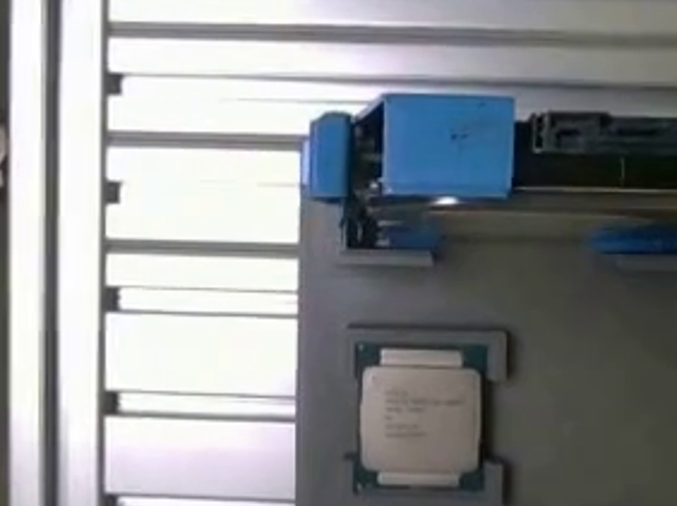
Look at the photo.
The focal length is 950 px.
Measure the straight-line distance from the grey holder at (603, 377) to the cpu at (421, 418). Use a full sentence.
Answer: Measured in 3D, the distance from the grey holder at (603, 377) to the cpu at (421, 418) is 0.069 m.
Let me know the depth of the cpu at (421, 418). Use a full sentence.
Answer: The photo places the cpu at (421, 418) at a depth of 0.331 m.
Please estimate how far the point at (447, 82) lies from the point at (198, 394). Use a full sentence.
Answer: The Euclidean distance from the point at (447, 82) to the point at (198, 394) measures 0.149 m.
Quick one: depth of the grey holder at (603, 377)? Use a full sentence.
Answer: The grey holder at (603, 377) has a depth from the camera of 0.338 m.
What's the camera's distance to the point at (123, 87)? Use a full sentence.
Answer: From where the picture was taken, the point at (123, 87) is about 0.360 m away.
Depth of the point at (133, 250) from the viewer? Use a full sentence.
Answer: The photo places the point at (133, 250) at a depth of 0.360 m.
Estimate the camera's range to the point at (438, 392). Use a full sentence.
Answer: The z-distance from the camera to the point at (438, 392) is 0.331 m.
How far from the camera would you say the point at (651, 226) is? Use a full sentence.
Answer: Along the camera's viewing axis, the point at (651, 226) is 0.318 m out.
